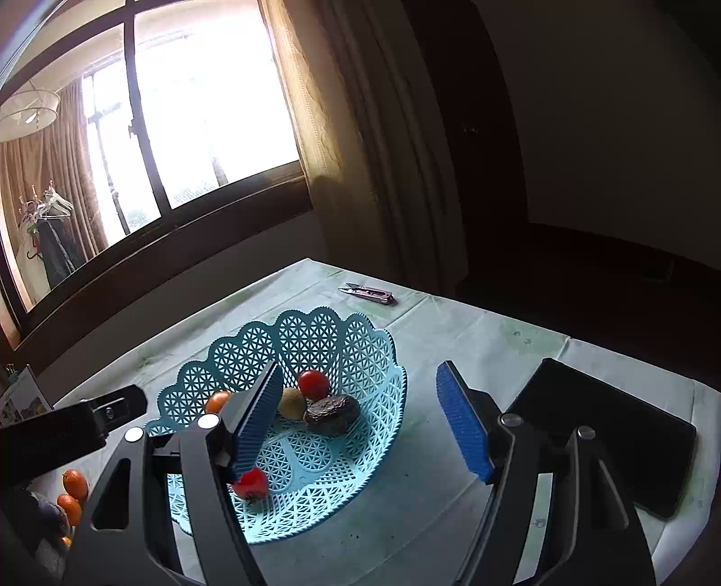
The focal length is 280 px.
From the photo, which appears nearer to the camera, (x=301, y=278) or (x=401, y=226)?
(x=301, y=278)

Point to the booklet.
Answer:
(22, 398)

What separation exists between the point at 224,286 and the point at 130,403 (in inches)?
27.05

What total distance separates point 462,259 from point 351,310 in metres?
1.156

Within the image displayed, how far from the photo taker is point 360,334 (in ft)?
0.739

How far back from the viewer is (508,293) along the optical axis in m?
1.371

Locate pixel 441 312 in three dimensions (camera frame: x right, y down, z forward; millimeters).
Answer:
(93, 18, 297)

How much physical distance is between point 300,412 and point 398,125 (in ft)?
2.838

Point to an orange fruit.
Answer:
[217, 400]

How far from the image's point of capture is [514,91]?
1461mm

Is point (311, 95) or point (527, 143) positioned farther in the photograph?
point (527, 143)

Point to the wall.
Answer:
(608, 112)

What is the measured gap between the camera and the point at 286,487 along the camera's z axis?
0.156 meters

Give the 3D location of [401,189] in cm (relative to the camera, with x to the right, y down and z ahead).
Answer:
(13.9, -33.2, 82.0)

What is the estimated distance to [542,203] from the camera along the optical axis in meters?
1.819

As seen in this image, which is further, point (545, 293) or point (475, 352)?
point (545, 293)

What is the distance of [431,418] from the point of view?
0.185 m

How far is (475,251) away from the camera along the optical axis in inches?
58.43

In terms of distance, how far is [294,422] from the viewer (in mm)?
210

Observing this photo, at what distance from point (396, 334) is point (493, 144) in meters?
1.750
